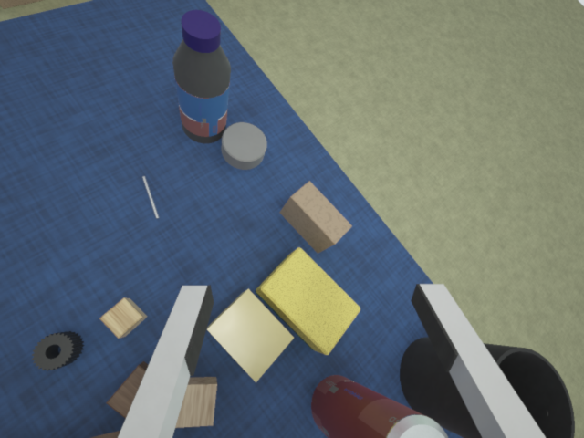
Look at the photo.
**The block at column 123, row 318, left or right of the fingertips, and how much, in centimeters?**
15.5 centimeters left.

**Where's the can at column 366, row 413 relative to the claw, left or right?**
Right.

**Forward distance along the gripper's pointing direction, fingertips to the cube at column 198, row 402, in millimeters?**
17 millimeters.

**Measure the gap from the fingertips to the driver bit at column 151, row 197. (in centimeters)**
23.0 centimeters.

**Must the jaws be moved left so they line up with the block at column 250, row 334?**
Yes.

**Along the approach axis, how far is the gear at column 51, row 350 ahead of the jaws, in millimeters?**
42 millimeters.

